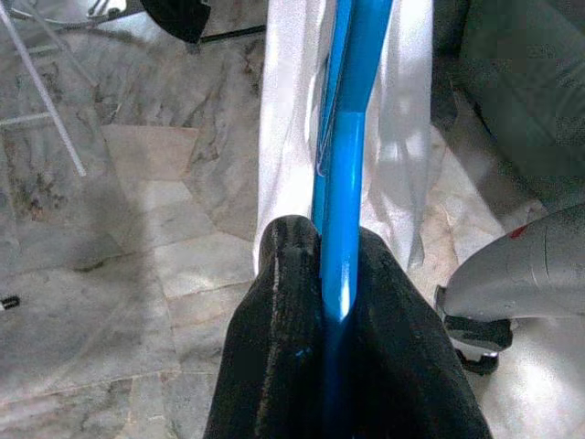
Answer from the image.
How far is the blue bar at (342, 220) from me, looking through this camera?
~6.9 centimetres

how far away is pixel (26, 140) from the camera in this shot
~113.8 centimetres

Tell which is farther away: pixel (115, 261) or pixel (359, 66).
pixel (115, 261)

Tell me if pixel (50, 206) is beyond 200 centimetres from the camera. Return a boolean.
false

